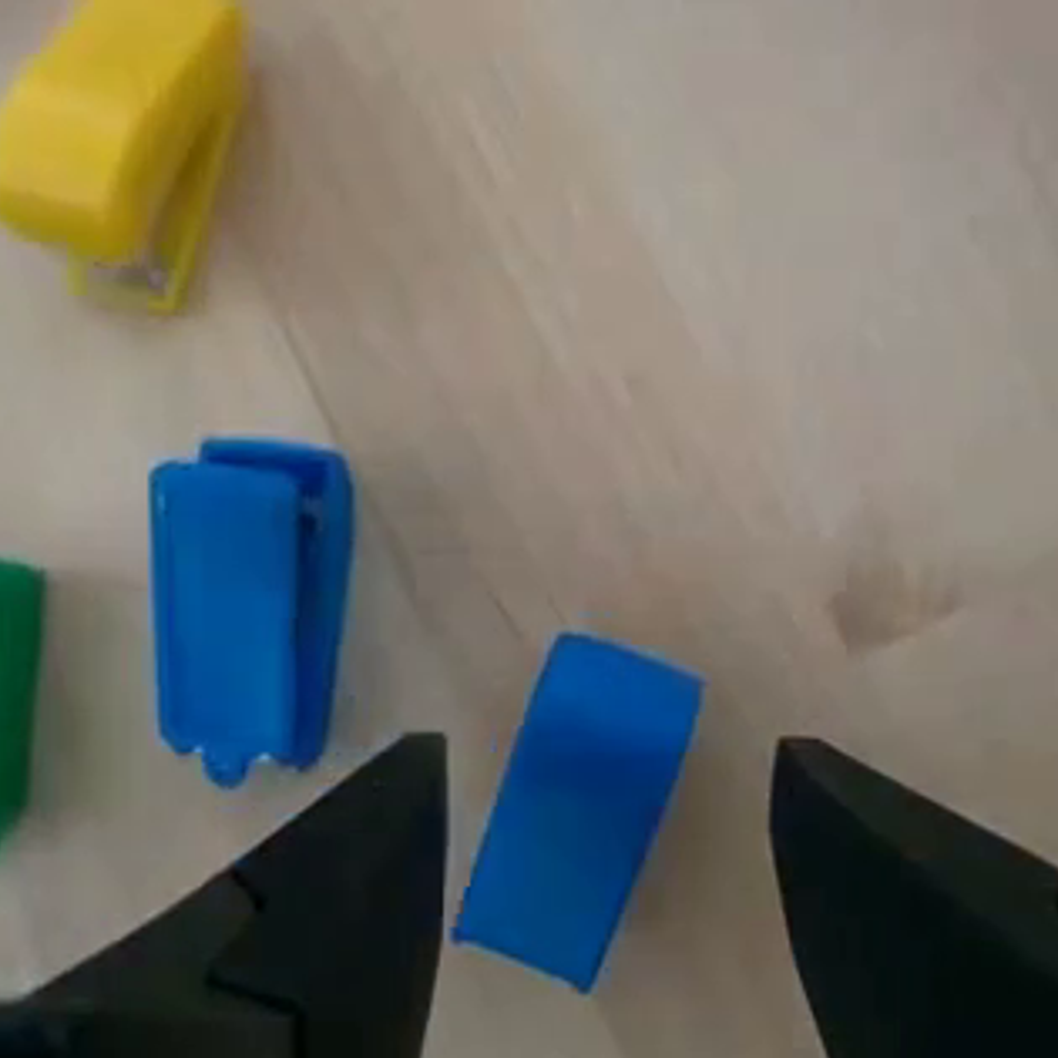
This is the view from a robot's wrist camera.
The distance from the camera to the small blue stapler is 0.117 metres.
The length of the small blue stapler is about 0.037 metres.
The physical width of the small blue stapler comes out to 0.017 metres.
